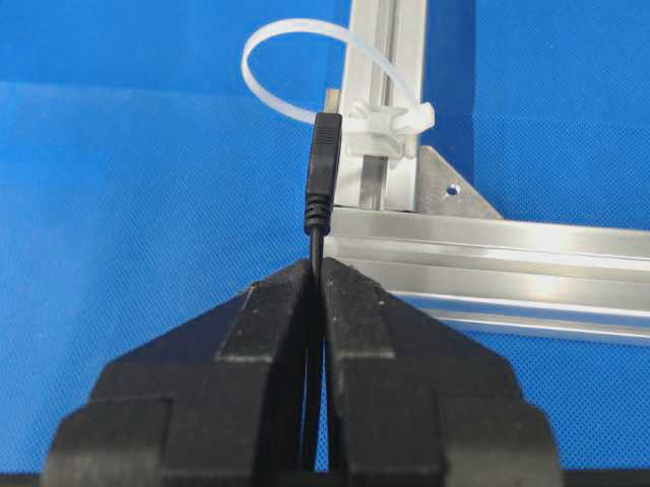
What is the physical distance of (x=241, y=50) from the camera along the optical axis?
0.943 ft

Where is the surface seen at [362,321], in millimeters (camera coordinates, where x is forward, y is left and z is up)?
(101, -6, -10)

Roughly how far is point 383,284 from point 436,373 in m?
0.13

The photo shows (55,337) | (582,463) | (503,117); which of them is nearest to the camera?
(582,463)

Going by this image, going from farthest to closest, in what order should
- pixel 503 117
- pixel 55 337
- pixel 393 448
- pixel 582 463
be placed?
pixel 503 117, pixel 55 337, pixel 582 463, pixel 393 448

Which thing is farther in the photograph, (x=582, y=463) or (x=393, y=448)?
(x=582, y=463)

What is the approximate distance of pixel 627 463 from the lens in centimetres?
20.4

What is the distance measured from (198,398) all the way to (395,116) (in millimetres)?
168

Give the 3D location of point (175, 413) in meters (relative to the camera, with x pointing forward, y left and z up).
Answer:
(0.072, 0.016, -0.018)

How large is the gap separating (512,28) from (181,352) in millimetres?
249

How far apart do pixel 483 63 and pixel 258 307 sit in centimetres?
20.5

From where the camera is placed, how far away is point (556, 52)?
0.28 m

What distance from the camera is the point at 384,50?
0.25 metres

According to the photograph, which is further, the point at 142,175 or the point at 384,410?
the point at 142,175

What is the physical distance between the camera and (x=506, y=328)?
0.22 m

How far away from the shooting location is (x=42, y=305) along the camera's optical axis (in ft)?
0.78

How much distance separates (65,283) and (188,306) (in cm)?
4.7

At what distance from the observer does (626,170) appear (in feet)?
0.83

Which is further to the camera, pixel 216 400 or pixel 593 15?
pixel 593 15

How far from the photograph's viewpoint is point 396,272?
0.21 m

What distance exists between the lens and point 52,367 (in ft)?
0.75

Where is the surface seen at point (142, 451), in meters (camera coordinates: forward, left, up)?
(0.067, 0.018, -0.020)

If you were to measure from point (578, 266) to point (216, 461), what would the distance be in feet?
0.57
